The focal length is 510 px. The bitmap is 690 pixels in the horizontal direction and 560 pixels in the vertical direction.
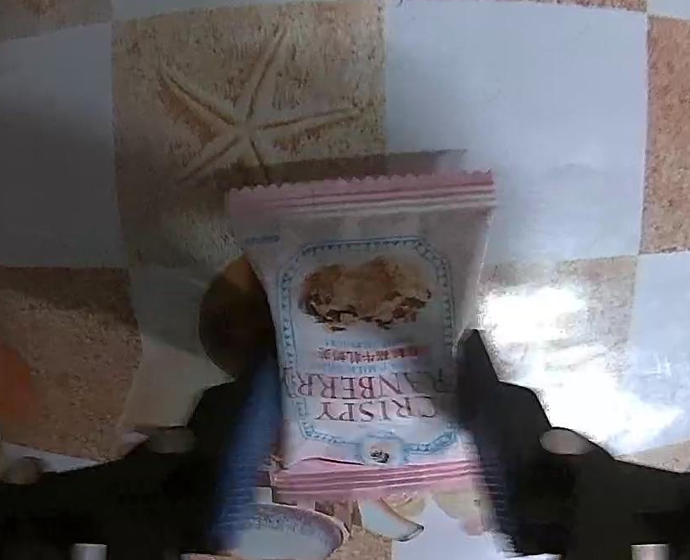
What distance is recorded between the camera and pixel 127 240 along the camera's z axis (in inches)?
4.62

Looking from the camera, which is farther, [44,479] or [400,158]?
[400,158]

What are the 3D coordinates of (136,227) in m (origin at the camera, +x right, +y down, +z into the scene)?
(-0.050, -0.012, 0.116)

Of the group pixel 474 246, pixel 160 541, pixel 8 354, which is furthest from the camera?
pixel 8 354

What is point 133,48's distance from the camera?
0.103 m

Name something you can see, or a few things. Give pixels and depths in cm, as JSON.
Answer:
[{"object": "pink cranberry packet", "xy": [364, 308], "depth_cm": 10.5}]

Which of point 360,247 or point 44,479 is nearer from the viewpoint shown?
point 44,479

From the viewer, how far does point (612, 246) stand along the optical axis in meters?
0.115

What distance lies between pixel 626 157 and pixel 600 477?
0.250 ft

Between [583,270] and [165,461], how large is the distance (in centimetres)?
10.0

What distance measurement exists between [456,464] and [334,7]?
0.352 ft

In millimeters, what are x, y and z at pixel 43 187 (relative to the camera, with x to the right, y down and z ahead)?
(-77, -21, 114)

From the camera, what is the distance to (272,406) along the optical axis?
0.344 ft

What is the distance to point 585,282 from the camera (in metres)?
0.118

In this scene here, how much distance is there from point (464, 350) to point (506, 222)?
1.22 inches

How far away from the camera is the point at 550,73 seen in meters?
0.102

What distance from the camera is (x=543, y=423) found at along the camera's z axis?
0.086 meters

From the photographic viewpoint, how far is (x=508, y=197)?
0.112m
